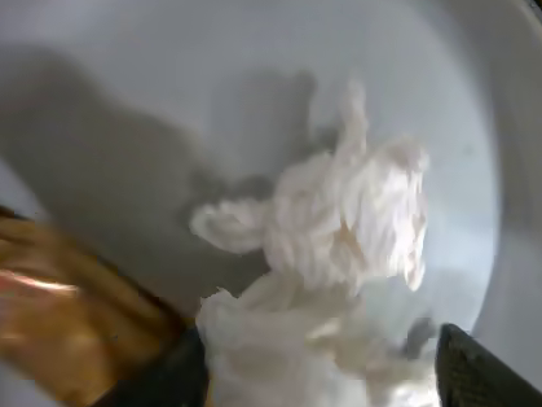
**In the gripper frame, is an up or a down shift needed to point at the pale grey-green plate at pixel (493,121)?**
Up.

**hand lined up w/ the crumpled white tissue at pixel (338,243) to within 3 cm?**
Yes.

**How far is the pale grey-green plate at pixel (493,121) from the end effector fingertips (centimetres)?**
8.4 cm.

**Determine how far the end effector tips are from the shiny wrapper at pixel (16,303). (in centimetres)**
8.0 cm.

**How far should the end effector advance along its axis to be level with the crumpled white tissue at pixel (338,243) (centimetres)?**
2.7 cm.

